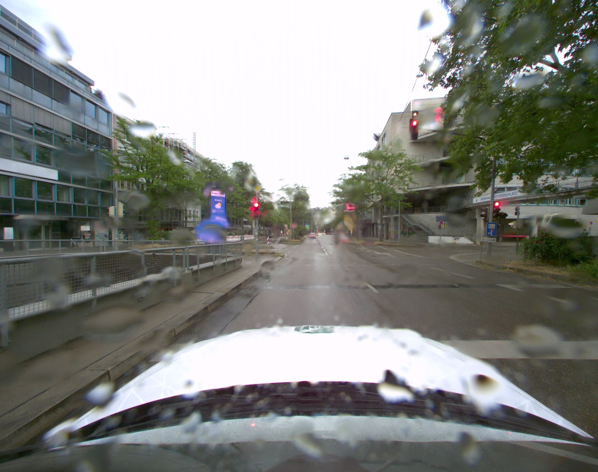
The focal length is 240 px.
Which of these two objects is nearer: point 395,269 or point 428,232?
point 395,269

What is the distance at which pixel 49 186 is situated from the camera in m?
25.0

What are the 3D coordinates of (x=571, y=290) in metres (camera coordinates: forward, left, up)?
(6.21, -7.42, -1.45)

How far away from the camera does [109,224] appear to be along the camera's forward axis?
97.2 feet

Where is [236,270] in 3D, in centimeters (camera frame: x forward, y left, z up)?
(974, 246, -135)

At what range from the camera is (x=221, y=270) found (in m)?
8.47

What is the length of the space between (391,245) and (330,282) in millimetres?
26707

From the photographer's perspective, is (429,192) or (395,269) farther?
(429,192)

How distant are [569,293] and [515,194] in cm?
2227

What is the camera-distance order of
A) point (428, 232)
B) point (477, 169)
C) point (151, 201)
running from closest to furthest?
point (477, 169)
point (151, 201)
point (428, 232)

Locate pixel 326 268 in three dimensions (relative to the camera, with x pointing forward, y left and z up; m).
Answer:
(11.24, -1.32, -1.48)

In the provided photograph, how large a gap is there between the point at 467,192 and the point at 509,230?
2724cm

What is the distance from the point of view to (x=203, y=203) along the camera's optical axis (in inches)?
1393

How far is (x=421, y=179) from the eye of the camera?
133ft

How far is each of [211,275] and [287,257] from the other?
9.35 metres

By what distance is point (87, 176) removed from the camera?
86.8 ft

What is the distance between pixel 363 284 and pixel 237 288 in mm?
3851

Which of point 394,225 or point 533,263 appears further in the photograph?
point 394,225

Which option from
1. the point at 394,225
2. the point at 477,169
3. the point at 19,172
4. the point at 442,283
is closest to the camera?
the point at 442,283

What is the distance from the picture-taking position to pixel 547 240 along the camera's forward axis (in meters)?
9.26

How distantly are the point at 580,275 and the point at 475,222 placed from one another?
3281 centimetres

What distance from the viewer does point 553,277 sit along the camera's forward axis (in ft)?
25.5

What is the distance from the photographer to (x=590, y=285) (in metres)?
6.62
